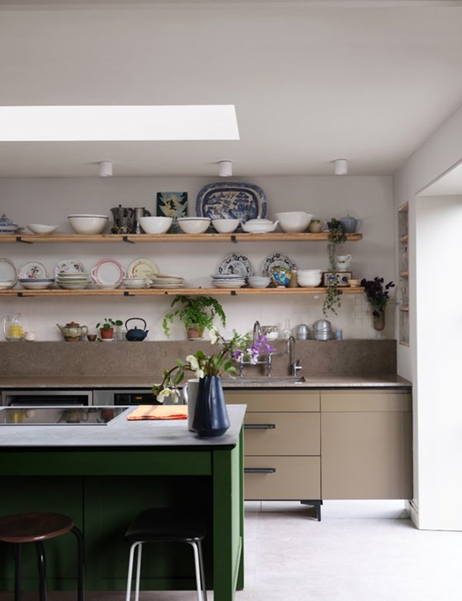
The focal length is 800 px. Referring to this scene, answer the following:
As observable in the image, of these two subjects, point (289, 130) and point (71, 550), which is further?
point (289, 130)

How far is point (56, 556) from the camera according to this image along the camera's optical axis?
371 cm

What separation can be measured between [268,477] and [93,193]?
8.46 ft

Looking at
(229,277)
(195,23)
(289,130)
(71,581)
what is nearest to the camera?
(195,23)

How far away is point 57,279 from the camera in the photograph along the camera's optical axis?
20.0ft

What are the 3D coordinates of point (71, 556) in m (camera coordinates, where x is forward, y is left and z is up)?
(3.71, 0.74, -1.19)

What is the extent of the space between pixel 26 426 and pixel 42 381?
2190mm

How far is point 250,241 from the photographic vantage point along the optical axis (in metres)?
6.25

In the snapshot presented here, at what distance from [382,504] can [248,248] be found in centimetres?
219

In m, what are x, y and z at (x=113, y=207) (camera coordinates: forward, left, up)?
(6.32, 0.93, 0.73)

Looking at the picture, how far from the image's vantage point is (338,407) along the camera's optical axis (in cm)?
557

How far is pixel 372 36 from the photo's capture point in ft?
10.3

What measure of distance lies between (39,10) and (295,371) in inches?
152

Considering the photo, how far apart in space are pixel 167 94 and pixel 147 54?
2.04 ft

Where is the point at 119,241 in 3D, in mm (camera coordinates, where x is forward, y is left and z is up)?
(6188, 860, 454)

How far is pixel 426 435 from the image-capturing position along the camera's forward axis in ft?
17.5

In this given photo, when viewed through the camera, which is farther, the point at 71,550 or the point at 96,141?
the point at 96,141

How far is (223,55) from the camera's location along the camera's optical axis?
3367 mm

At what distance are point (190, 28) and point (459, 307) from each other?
3074 millimetres

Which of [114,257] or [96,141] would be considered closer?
[96,141]

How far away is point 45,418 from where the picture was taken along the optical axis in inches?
153

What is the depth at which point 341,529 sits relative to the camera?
534cm

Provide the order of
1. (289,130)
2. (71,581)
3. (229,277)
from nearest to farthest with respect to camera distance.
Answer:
(71,581), (289,130), (229,277)
